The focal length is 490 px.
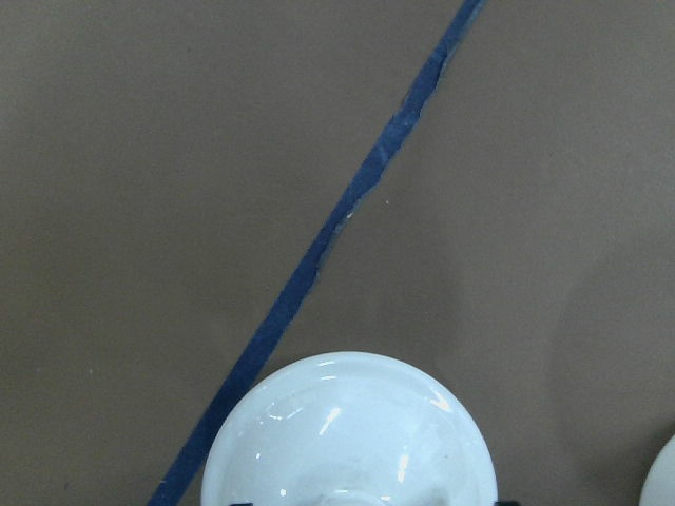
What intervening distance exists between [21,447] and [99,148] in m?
0.12

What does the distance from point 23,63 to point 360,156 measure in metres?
0.14

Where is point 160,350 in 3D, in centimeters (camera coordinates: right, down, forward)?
(-6.9, 3.7, 19.1)

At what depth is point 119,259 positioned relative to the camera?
0.631 feet

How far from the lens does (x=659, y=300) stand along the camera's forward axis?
195 mm

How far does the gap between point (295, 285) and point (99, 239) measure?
0.260ft

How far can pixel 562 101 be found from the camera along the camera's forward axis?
19.7 cm

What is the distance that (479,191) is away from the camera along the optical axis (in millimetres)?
195

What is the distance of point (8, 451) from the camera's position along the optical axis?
0.19 m

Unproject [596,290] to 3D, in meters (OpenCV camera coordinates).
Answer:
(0.103, 0.014, 0.195)

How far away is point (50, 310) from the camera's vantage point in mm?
191

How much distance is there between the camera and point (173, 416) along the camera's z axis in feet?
0.62

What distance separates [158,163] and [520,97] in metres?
0.15

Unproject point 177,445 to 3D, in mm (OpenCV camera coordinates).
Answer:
(-62, 74, 189)

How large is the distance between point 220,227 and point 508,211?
0.376ft

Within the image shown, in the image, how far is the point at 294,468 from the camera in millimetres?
179

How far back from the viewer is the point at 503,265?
0.638 ft
